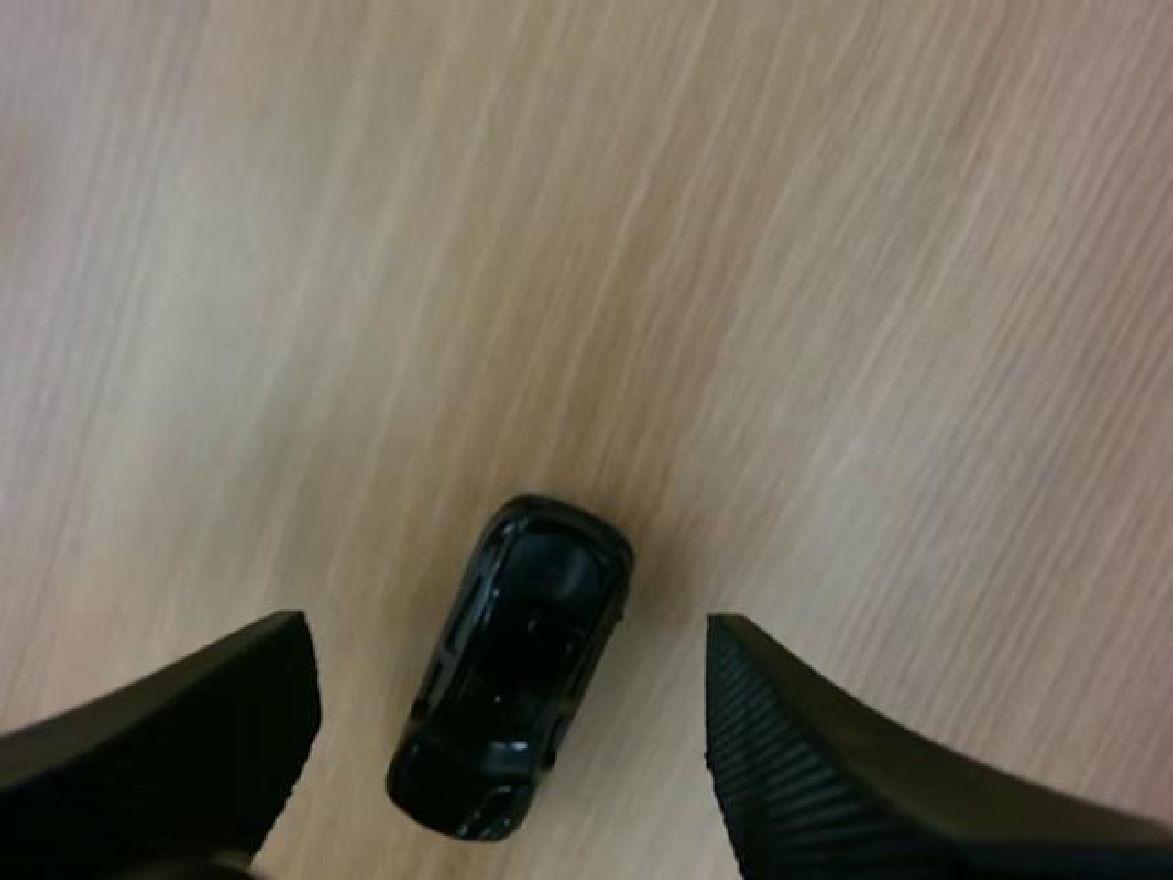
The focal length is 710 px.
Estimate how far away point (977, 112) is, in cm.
12.7
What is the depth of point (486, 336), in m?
0.134
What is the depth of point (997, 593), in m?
0.141
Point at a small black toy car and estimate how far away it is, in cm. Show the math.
Pixel: (536, 615)
Edge pixels: (441, 831), (578, 510)
Size in the image = sqrt((578 - 441)**2 + (831 - 510)**2) = 349 px
True size ~ 6.5 cm
Depth = focal length * true size / size in the image = 710 * 6.5 / 349 = 13.2 cm
